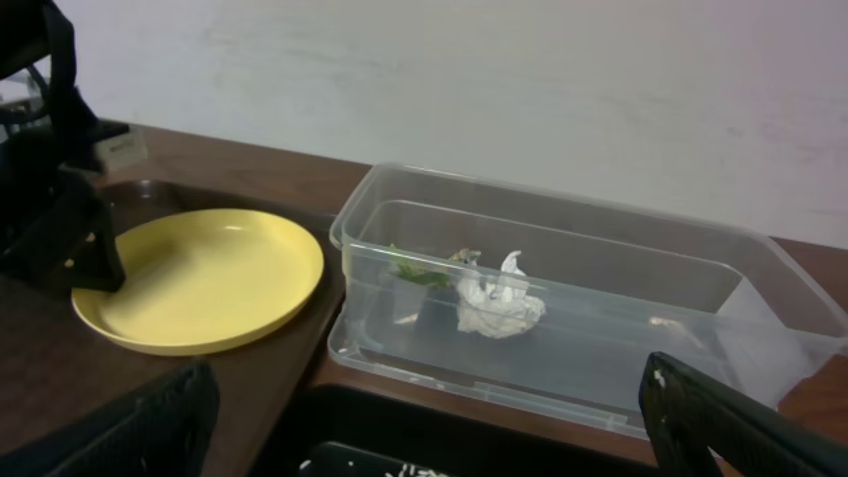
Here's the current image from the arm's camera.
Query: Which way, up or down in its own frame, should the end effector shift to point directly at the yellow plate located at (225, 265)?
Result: Down.
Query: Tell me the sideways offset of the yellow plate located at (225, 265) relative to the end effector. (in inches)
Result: 6.9 in left.
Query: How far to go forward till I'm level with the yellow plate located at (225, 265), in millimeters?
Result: Approximately 263 mm.
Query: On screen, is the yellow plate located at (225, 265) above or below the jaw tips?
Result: Above.
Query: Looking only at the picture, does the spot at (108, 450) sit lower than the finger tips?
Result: Yes.
